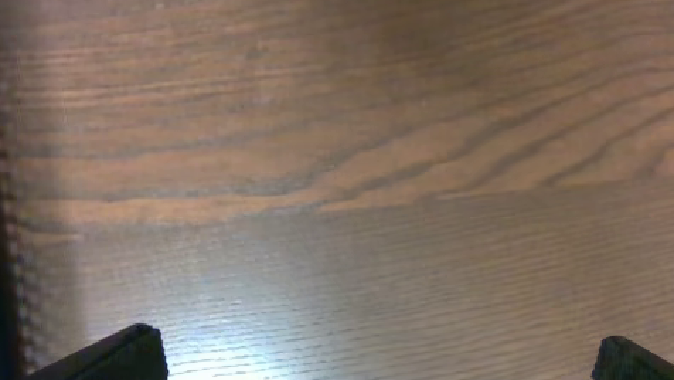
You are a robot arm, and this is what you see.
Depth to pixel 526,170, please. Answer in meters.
0.284 m

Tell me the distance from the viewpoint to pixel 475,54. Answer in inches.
11.2 in

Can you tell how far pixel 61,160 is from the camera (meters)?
0.287 m

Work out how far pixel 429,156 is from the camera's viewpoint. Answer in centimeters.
28.5 cm

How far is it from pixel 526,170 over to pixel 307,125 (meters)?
0.141 m

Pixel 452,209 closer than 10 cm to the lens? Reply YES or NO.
NO

